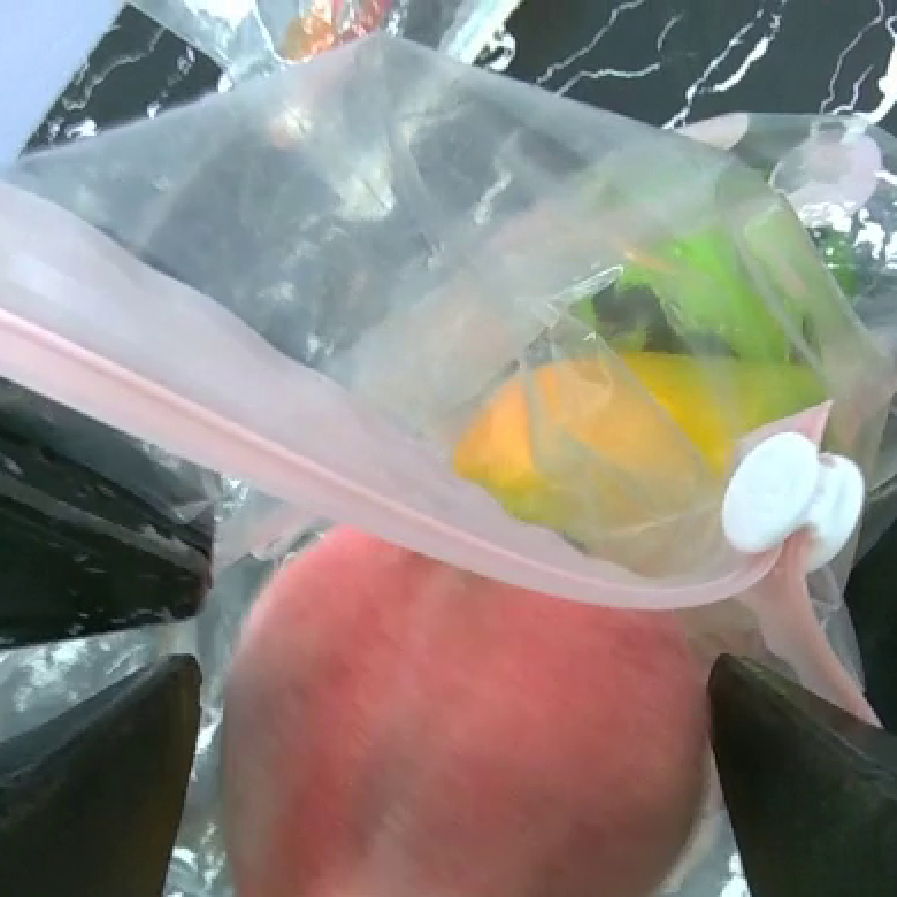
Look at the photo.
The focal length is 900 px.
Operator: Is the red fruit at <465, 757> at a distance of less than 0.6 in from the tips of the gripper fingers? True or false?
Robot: false
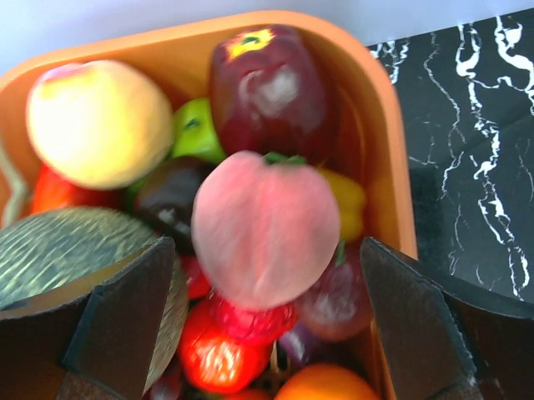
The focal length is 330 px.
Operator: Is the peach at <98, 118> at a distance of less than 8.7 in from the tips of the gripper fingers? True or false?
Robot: true
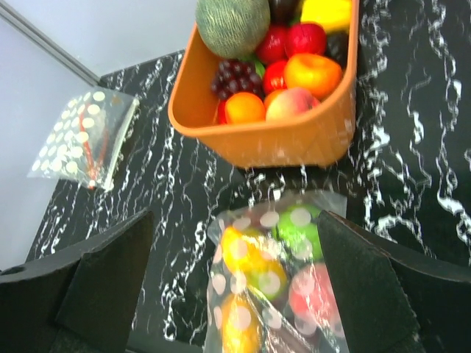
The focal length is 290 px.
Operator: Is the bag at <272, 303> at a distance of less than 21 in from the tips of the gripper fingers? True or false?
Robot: true
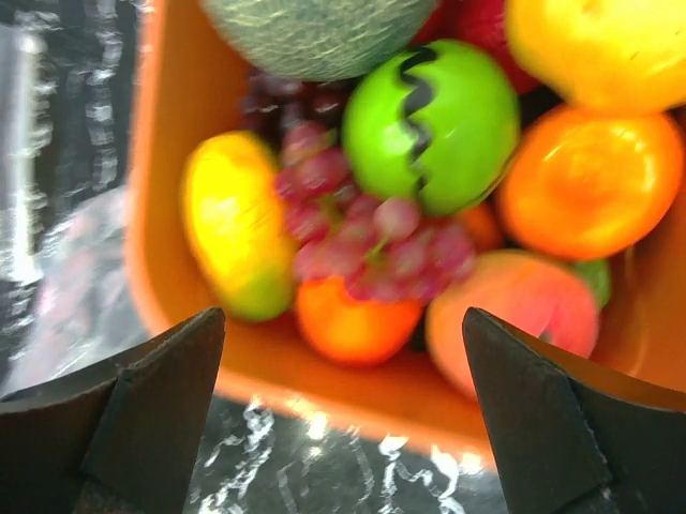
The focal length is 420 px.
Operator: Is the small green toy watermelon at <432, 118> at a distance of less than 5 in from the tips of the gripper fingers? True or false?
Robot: true
